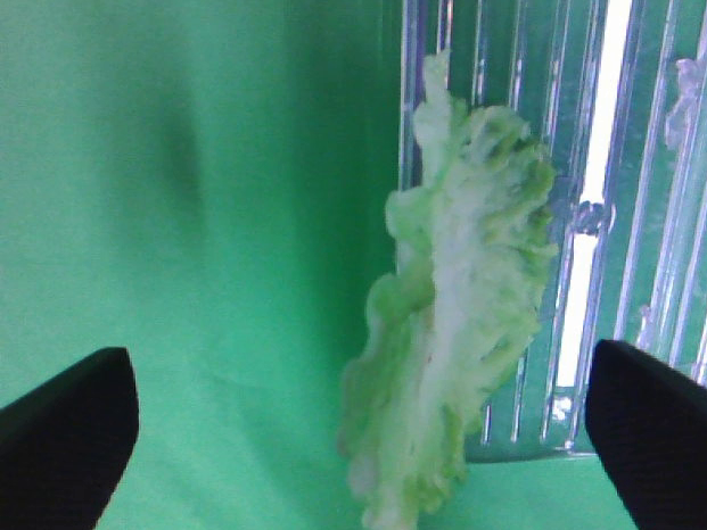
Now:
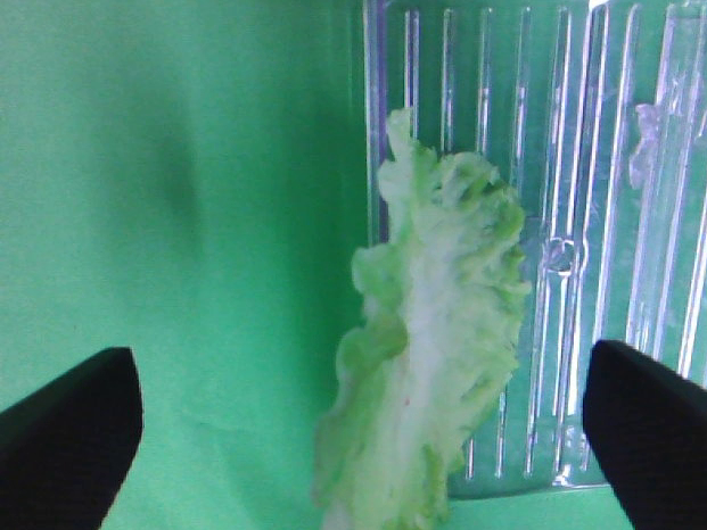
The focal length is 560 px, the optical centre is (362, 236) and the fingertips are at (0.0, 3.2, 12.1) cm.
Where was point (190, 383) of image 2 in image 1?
[209, 338]
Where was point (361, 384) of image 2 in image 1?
[389, 334]
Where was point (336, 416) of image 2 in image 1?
[366, 363]
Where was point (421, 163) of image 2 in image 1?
[454, 113]
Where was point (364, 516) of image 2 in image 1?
[388, 469]
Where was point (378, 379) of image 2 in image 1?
[405, 331]
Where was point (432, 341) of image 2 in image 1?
[455, 300]
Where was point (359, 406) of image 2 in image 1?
[386, 357]
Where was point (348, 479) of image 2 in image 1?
[374, 430]
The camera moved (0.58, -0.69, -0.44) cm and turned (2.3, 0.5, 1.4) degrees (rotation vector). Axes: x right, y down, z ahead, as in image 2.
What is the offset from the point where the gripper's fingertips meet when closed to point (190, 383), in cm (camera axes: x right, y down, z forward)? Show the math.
In image 1: (209, 338)
Lens distortion: small
Corrected for the turn = (209, 338) rotated by (-2.3, -0.5, -1.4) degrees = (205, 366)
Parallax in y = 366 - 383 = -17 px
Pixels from centre = 366 - 236 = 130 px
Depth = (focal length × move down - pixels from centre × move ahead) / parallax = (560 × (-0.69) - 130 × (-0.44)) / (-17) = (-386.4 - (-57.2)) / (-17) = -329.2 / (-17) = 19.4 cm
Right of the camera = (x - centre x) × depth / focal length = (190 - 362) × 19.4 / 560 = -6.0 cm
Down from the camera = (y - centre y) × depth / focal length = (383 - 236) × 19.4 / 560 = 5.1 cm
From the fingertips = (right, down, depth) - fingertips = (-6.0, 5.1, 19.4) - (0.0, 3.2, 12.1) = (-6.0, 1.9, 7.3) cm
If I closed now, would that point be between the fingertips? no
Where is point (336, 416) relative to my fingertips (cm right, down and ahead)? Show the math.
In image 1: (366, 363)
Lens distortion: small
Corrected for the turn = (366, 363) rotated by (-2.3, -0.5, -1.4) degrees = (365, 387)
Parallax in x = 365 - 336 = 29 px
Pixels from centre = 365 - 362 = 3 px
Depth = (focal length × move right - pixels from centre × move ahead) / parallax = (560 × 0.58 - 3 × (-0.44)) / 29 = (324.8 - (-1.32)) / 29 = 326.12 / 29 = 11.2 cm
Right of the camera = (x - centre x) × depth / focal length = (336 - 362) × 11.2 / 560 = -0.5 cm
Down from the camera = (y - centre y) × depth / focal length = (416 - 236) × 11.2 / 560 = 3.6 cm
From the fingertips = (right, down, depth) - fingertips = (-0.5, 3.6, 11.2) - (0.0, 3.2, 12.1) = (-0.5, 0.4, -0.9) cm
If I closed now, would that point be between the fingertips? yes
